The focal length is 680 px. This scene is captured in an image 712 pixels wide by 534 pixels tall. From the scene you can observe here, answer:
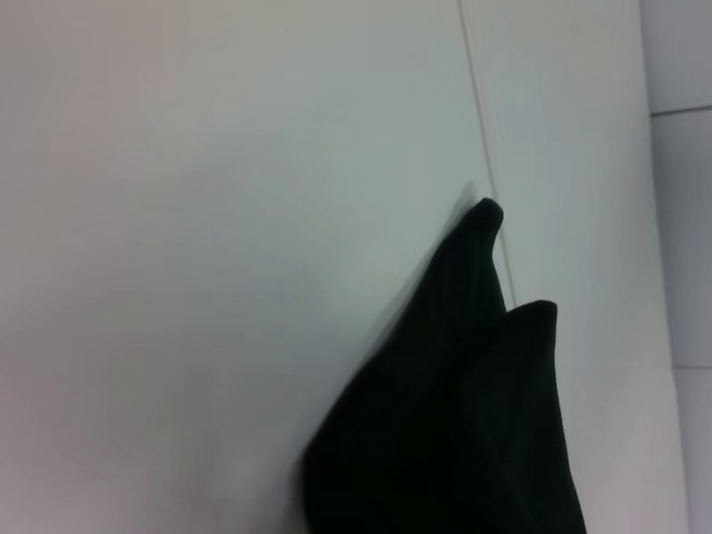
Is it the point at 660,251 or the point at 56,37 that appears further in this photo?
the point at 660,251

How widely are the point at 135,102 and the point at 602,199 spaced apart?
488mm

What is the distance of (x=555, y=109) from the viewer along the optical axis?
43.4cm

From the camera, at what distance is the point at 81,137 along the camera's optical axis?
124 millimetres

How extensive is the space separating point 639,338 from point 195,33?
2.084 feet

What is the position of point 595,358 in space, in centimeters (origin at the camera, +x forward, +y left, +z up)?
(50.6, -18.3, -6.5)

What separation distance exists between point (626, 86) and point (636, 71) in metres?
0.070

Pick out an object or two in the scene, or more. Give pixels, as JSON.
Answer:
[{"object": "black shirt", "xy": [467, 423]}]

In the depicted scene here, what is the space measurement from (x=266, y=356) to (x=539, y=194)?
0.269m

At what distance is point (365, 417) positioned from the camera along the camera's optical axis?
0.206 metres

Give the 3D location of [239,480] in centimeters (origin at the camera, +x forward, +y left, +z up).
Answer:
(15.9, 2.5, -4.9)

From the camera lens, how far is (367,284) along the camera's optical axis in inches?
8.49

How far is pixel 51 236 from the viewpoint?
4.66 inches

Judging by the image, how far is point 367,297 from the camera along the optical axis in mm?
215

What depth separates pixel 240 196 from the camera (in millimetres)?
163

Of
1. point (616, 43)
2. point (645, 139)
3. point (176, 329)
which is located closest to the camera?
point (176, 329)

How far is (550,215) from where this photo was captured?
41.3cm

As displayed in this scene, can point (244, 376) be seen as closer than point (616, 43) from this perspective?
Yes
